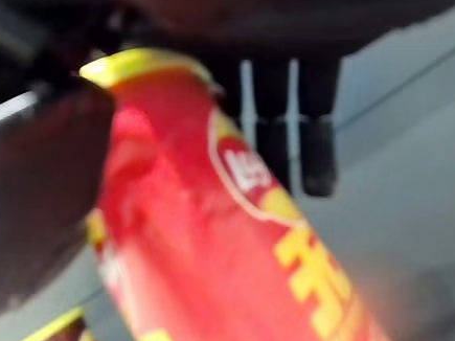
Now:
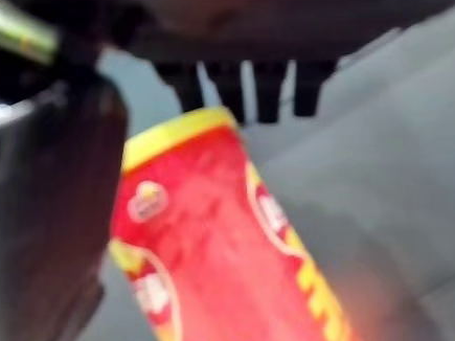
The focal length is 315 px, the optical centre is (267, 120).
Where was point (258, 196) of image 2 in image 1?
moved
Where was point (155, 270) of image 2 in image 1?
moved
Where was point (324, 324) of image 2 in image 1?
moved
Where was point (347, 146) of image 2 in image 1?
out of view
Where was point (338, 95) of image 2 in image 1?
out of view
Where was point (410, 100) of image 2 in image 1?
out of view
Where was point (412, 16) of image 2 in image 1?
on the gripper
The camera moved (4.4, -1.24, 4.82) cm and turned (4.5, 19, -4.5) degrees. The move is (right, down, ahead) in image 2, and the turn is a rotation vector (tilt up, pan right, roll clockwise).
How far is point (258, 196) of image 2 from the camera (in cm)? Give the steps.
Same point in image 1: it moved, so can't triangulate
Depth by eye ~ 14.2 cm
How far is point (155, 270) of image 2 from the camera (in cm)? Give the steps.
Same point in image 1: it moved, so can't triangulate
Depth by eye ~ 12.8 cm
